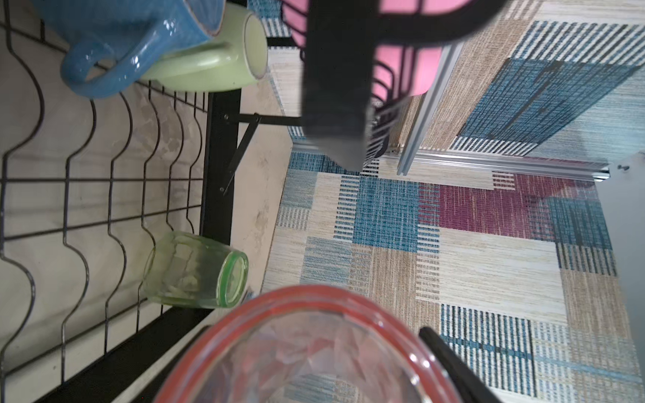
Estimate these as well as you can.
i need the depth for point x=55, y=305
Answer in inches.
It's 8.0 in away.
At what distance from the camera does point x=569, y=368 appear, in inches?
23.9 in from the camera.
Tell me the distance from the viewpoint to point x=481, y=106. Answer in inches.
Point x=481, y=106 sits about 23.4 in away.
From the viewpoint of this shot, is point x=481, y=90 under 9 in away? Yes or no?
No.
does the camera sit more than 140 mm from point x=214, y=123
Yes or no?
Yes.
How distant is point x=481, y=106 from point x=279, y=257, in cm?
It's about 66.2 cm.
